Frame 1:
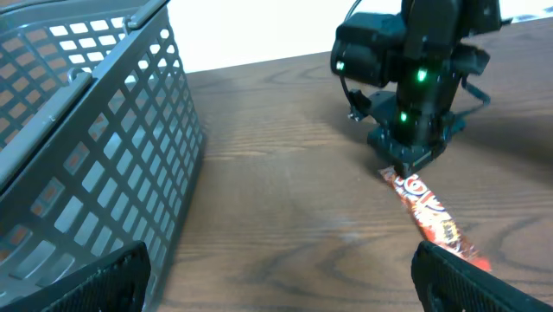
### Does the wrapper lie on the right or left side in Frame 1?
right

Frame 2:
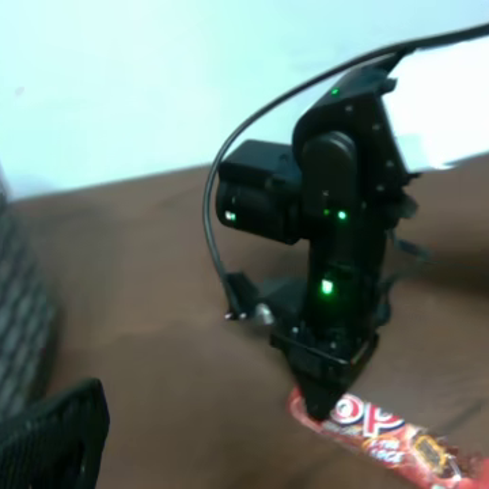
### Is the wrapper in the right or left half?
right

